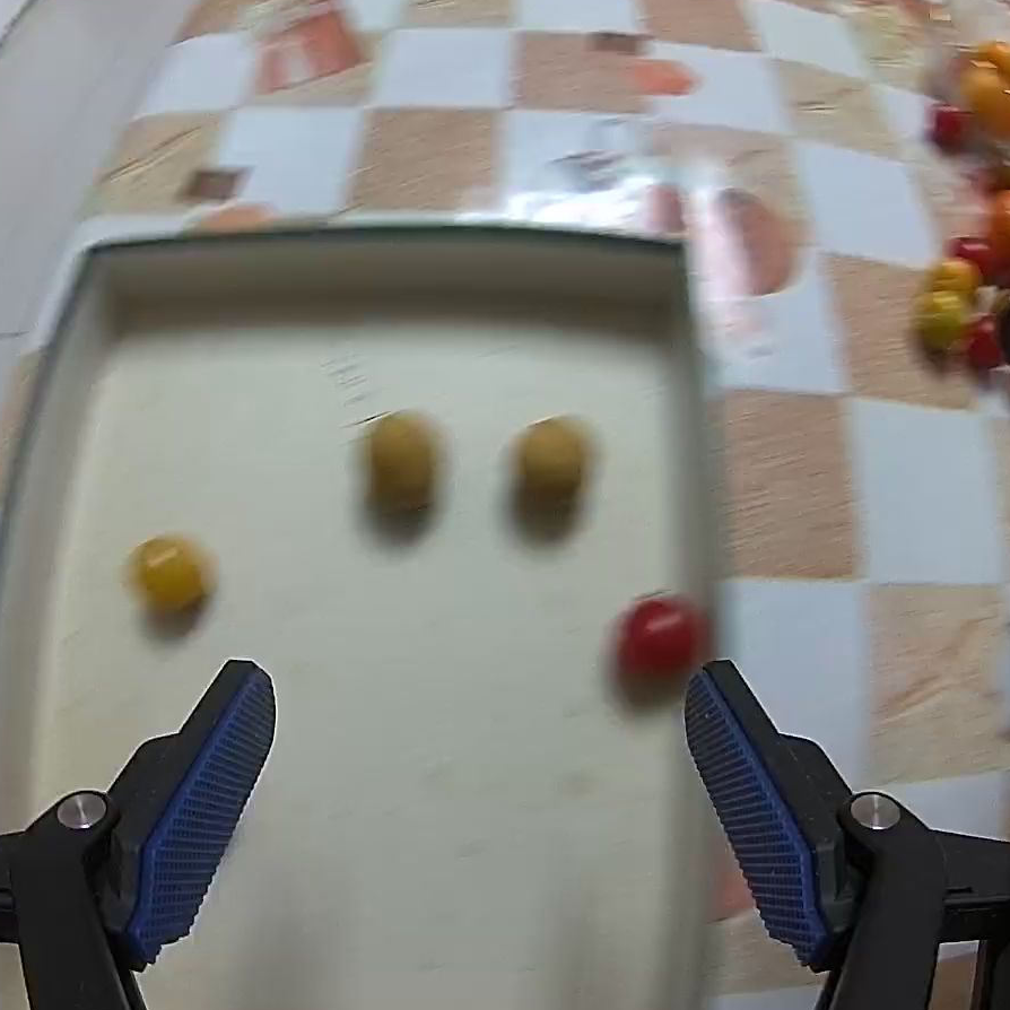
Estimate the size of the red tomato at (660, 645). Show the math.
Real size ≈ 2.2 cm
Edges: (660, 594), (660, 677)
Size in pixels = 677 - 594 = 83 px
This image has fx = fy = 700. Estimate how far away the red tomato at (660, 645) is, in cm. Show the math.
Depth = focal length × real size / size in pixels = 700 × 2.2 / 83 = 18.6 cm
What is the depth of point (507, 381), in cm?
22.1
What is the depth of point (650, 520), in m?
0.21
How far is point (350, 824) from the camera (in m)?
0.18
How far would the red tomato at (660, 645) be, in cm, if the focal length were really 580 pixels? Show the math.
Depth = focal length × real size / size in pixels = 580 × 2.2 / 83 = 15.4 cm
